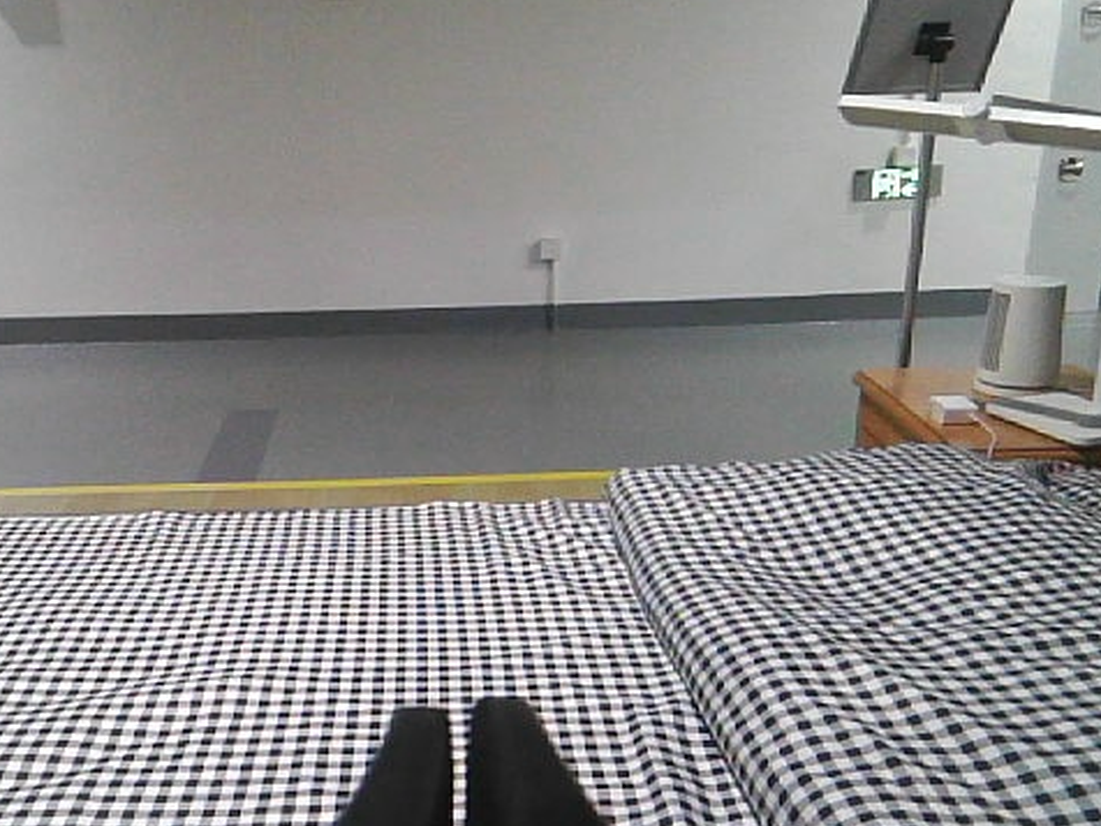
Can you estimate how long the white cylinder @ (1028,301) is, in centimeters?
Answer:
approximately 17.7 centimeters
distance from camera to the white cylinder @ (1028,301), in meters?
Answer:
approximately 1.811 meters
